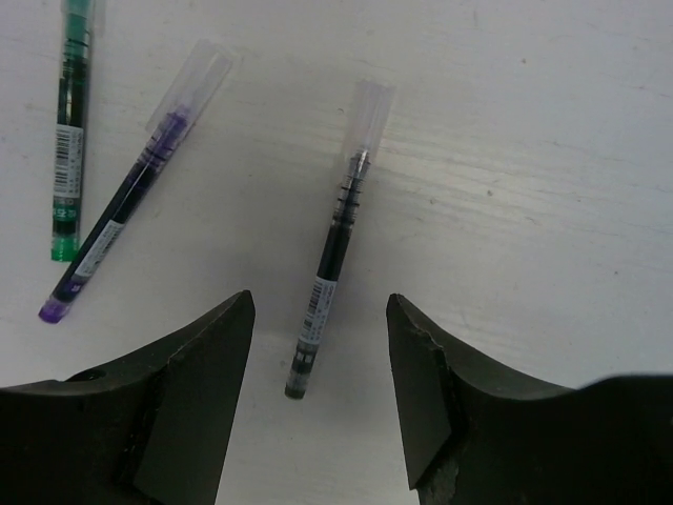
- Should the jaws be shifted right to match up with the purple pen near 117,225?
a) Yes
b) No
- b
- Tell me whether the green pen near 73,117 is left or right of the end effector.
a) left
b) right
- a
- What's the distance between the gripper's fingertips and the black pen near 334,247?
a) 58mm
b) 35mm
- b
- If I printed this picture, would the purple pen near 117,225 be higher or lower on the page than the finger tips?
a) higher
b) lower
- a
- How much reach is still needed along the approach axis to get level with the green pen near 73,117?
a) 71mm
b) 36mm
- a
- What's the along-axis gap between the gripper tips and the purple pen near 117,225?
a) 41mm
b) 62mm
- a
